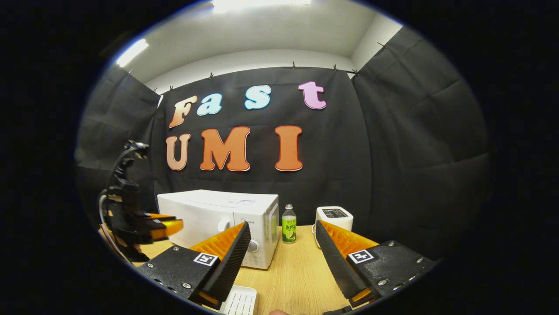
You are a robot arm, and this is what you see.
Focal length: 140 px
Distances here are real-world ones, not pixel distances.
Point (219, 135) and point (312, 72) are 883 millimeters apart.
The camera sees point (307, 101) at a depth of 811 millimeters.
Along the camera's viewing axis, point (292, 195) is 754 millimeters out.
